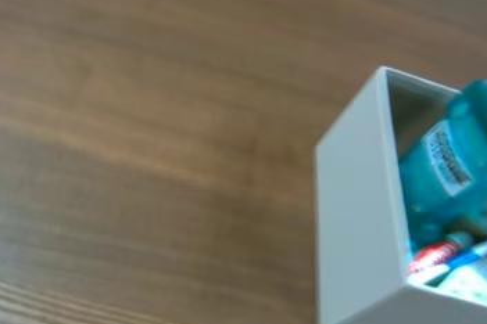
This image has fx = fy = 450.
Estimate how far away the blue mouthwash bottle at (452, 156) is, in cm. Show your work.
True size ≈ 6.6 cm
Endpoints: (431, 127), (485, 201)
Size in the image = sqrt((485 - 431)^2 + (201 - 127)^2) = 92 px
Distance from the camera = focal length * true size / size in the image = 450 * 6.6 / 92 = 32.3 cm
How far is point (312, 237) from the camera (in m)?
0.371
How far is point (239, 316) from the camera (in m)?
0.321
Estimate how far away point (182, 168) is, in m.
0.377
